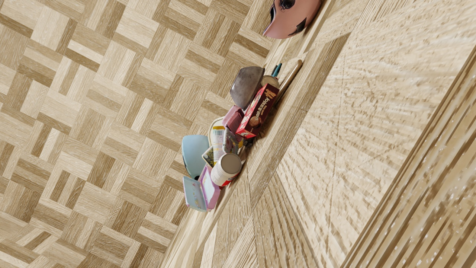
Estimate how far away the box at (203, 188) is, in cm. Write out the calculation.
Endpoints: (205, 165), (204, 211)
True size ≈ 15.9 cm
Size in the image = √((205 − 204)² + (211 − 165)²) = 46 px
Focal length ≈ 340 px
Depth = focal length × true size ÷ size in the image = 340 × 15.9 ÷ 46 = 117.5 cm
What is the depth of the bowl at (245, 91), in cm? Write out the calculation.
Endpoints: (258, 66), (238, 106)
True size ≈ 13.7 cm
Size in the image = √((258 − 238)² + (106 − 66)²) = 45 px
Depth = focal length × true size ÷ size in the image = 340 × 13.7 ÷ 45 = 103.5 cm
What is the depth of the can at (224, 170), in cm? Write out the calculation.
Endpoints: (237, 155), (214, 183)
True size ≈ 10.9 cm
Size in the image = √((237 − 214)² + (183 − 155)²) = 36 px
Depth = focal length × true size ÷ size in the image = 340 × 10.9 ÷ 36 = 102.9 cm
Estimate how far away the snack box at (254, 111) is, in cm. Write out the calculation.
Endpoints: (270, 84), (243, 137)
True size ≈ 16.2 cm
Size in the image = √((270 − 243)² + (137 − 84)²) = 59 px
Depth = focal length × true size ÷ size in the image = 340 × 16.2 ÷ 59 = 93.4 cm
